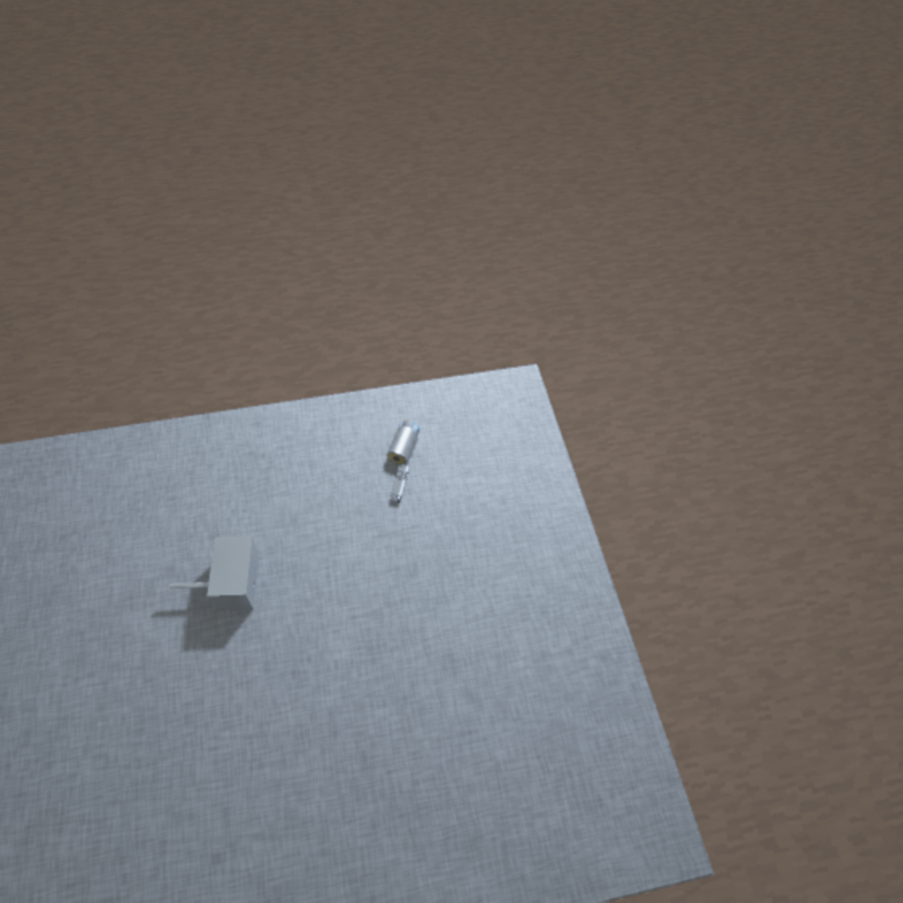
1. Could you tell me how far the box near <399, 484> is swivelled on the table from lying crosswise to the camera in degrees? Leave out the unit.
78
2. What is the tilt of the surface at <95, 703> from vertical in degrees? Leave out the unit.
90
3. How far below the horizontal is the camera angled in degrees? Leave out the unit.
57
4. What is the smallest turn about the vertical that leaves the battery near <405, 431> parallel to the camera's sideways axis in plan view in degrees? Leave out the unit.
72
